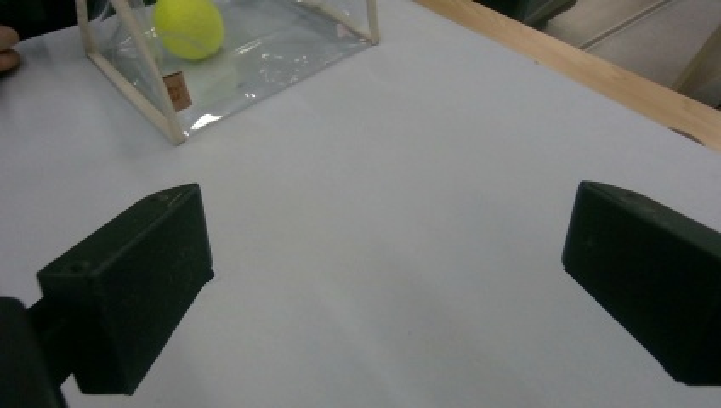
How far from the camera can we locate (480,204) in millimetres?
278

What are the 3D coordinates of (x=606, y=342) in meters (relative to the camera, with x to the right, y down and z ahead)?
(0.144, 0.081, 0.215)

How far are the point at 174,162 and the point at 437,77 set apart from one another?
0.26 metres

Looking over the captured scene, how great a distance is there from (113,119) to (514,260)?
369mm

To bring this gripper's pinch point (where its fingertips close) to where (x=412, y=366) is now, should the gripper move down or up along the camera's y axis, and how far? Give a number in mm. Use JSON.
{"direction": "down", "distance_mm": 85}

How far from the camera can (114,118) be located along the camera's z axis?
34.6 centimetres

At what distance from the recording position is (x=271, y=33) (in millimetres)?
437

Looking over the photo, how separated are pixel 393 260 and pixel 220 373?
124 mm

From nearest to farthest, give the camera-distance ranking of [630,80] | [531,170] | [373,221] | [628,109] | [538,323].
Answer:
[538,323], [373,221], [531,170], [628,109], [630,80]

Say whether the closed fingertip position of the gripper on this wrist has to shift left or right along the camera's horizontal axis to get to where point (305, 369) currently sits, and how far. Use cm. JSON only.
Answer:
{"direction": "left", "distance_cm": 4.0}

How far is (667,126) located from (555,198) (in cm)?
17.0

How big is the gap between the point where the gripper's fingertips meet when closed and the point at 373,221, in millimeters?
157

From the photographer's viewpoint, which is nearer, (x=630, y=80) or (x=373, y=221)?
(x=373, y=221)

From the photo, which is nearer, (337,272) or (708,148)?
(337,272)

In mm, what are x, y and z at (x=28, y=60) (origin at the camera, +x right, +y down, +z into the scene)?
(-372, -161, 412)

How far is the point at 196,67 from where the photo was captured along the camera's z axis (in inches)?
15.62

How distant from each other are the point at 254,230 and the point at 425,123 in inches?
7.00

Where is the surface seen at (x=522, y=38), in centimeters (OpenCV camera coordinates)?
(20.0, -20.3, 45.0)

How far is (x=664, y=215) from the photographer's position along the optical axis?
0.07 m

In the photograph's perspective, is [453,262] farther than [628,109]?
No

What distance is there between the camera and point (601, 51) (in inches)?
57.52

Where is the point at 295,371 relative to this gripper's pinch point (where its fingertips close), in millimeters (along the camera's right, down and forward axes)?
(-45, 88, 95)

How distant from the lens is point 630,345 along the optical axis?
21.3cm

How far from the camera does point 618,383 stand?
20.1 cm

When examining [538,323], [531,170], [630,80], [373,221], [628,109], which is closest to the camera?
[538,323]

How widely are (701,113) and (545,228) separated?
0.24m

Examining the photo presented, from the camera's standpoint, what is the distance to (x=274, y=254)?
9.97 inches
